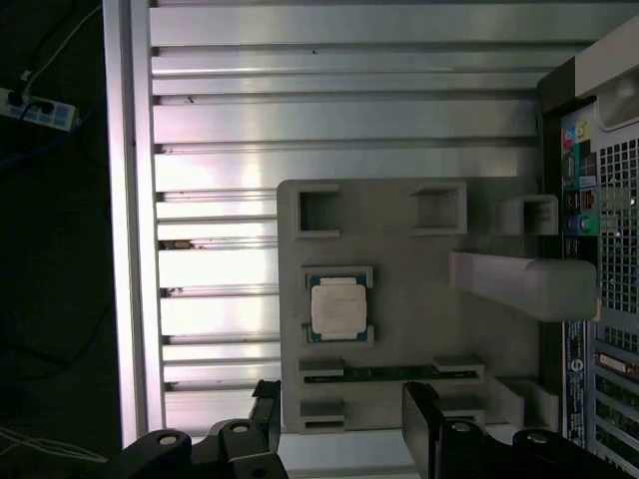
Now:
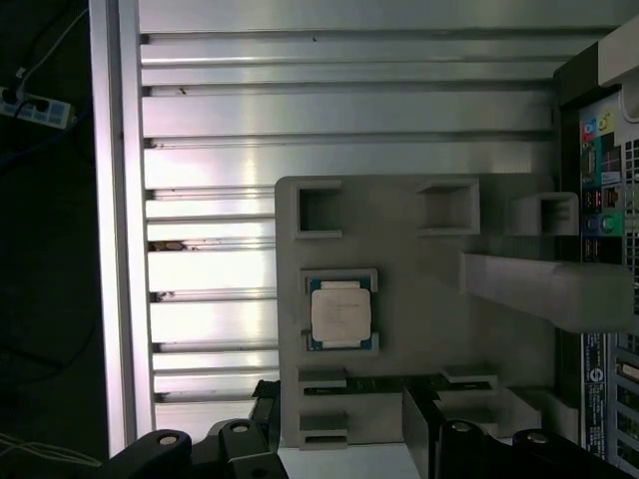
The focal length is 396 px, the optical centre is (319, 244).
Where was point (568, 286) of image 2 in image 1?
[539, 280]
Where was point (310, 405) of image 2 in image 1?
[309, 393]
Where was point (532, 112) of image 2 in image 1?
[518, 119]
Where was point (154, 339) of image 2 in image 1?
[164, 332]
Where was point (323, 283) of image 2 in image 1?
[323, 280]
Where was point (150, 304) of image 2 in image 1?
[160, 299]
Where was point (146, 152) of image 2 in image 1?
[156, 157]
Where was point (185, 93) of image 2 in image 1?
[193, 102]
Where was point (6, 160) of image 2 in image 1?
[12, 161]
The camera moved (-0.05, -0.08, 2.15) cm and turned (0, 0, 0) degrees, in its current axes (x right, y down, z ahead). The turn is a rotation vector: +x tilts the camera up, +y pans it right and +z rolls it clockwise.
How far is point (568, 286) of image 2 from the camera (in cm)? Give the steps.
In image 1: (539, 280)
Lens distortion: small
With the camera's turn undone = (539, 280) rotated by (0, 0, 0) degrees = (539, 280)
Parallax in x = 539 - 568 = -29 px
Pixels from centre = 539 - 319 = 220 px
Depth = (focal length * move right - pixels from centre * move ahead) / parallax = (396 * (-0.05) - 220 * 2.15) / (-29) = (-19.8 - 473) / (-29) = -492.8 / (-29) = 17.0 cm
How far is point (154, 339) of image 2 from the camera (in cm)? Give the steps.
In image 1: (164, 332)
Lens distortion: small
With the camera's turn undone = (164, 332) rotated by (0, 0, 0) degrees = (164, 332)
Parallax in x = 164 - 154 = 10 px
Pixels from centre = 164 - 319 = -155 px
Depth = (focal length * move right - pixels from centre * move ahead) / parallax = (396 * (-0.05) - (-155) * 2.15) / 10 = (-19.8 - (-333.25)) / 10 = 313.45 / 10 = 31.3 cm
